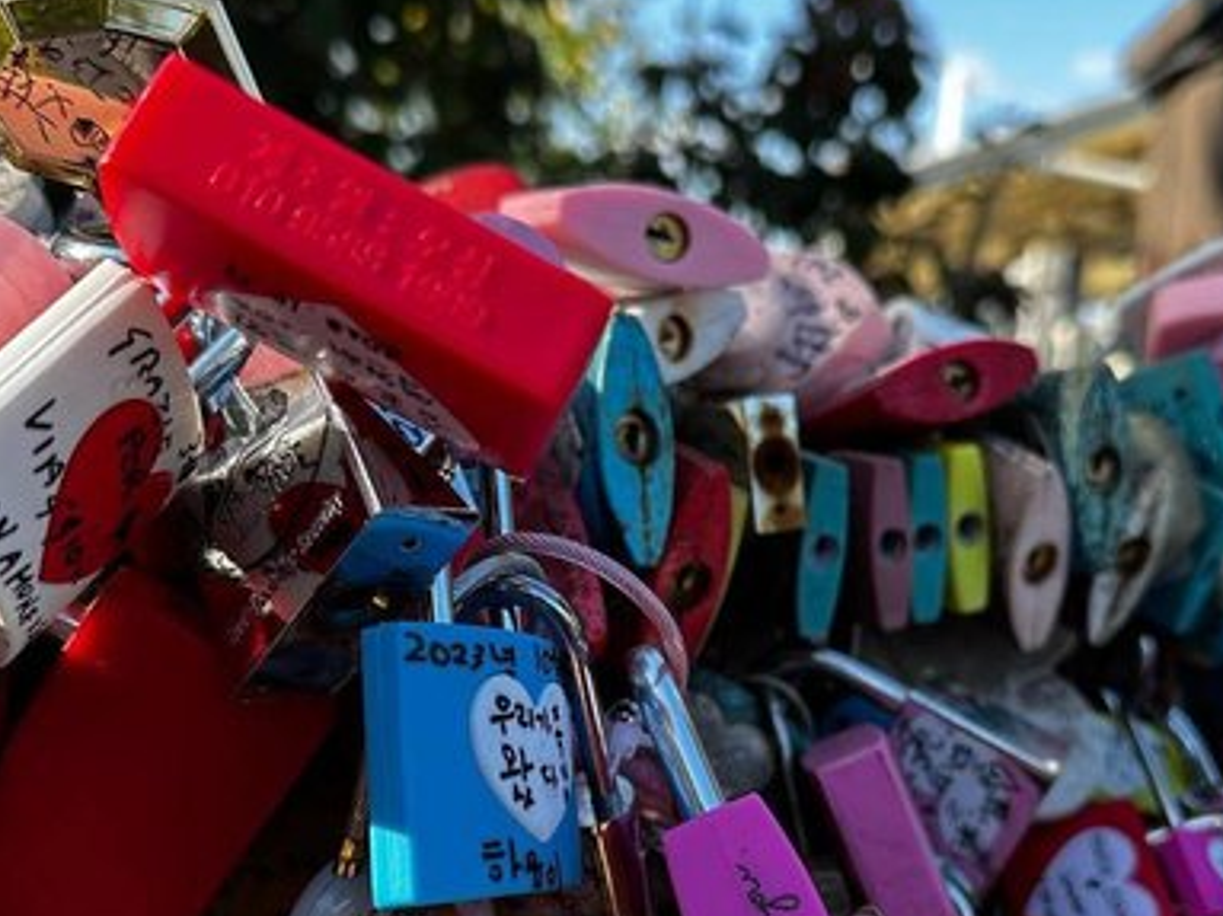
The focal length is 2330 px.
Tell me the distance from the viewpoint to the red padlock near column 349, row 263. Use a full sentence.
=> The depth of the red padlock near column 349, row 263 is 255mm.
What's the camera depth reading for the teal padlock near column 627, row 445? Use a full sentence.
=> The z-distance from the camera to the teal padlock near column 627, row 445 is 345mm.
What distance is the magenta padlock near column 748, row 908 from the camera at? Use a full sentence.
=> The range from the camera to the magenta padlock near column 748, row 908 is 286mm.
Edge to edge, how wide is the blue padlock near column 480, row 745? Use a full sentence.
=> In reality, the blue padlock near column 480, row 745 is 29mm wide.
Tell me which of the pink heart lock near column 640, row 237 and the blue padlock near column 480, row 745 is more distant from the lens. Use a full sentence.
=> Given the pink heart lock near column 640, row 237 and the blue padlock near column 480, row 745, the farther one from the lens is the pink heart lock.
